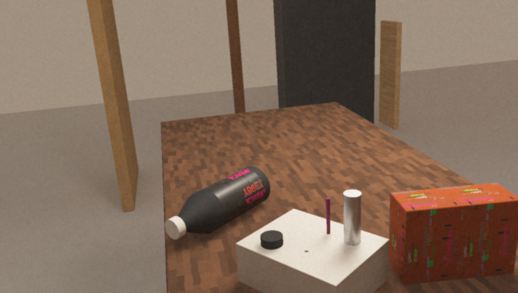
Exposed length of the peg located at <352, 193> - 0.063 m
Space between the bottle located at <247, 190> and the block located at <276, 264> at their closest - 0.099 m
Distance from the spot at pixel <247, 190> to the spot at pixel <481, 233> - 0.337 m
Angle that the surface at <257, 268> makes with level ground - 90°
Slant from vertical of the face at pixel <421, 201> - 90°
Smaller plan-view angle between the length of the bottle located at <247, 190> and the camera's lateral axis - 51°
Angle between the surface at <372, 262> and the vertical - 0°
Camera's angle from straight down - 71°
